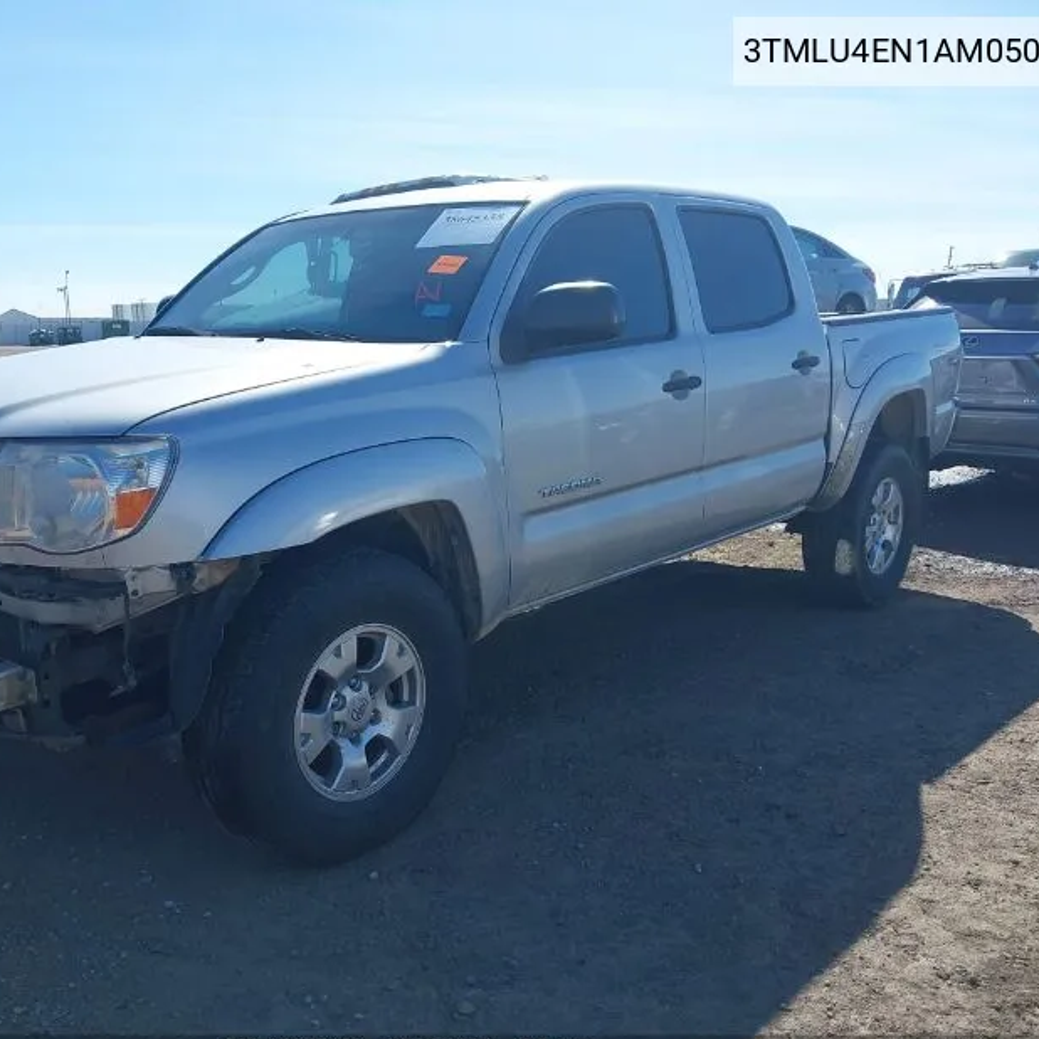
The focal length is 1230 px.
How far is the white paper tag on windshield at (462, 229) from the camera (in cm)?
450.0
